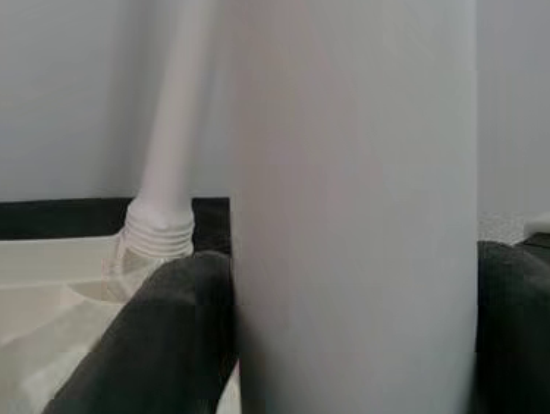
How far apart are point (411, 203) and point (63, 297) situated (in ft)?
1.20

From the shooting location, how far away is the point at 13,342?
0.35 meters

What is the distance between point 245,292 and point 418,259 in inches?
0.92

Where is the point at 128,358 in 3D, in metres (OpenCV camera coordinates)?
(-0.016, 0.017, 0.065)

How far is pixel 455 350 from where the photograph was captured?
7.4 centimetres

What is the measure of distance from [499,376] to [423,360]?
0.034 feet

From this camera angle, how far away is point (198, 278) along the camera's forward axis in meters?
0.08

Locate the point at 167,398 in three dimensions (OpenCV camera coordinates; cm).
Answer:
(-1.1, 2.0, 6.2)

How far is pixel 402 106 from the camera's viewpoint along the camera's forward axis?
7.0 cm

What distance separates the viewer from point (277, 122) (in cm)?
7.3

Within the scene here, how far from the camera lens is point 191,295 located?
0.08 meters

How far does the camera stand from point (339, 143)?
70mm

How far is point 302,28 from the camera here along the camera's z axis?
0.233 feet

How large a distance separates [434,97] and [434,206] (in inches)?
0.50

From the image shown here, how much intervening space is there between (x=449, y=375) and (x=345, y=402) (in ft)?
0.05

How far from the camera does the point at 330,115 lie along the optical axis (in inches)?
2.77

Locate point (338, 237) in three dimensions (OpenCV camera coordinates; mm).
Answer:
(7, 4, 70)

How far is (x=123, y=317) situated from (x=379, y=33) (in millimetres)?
45
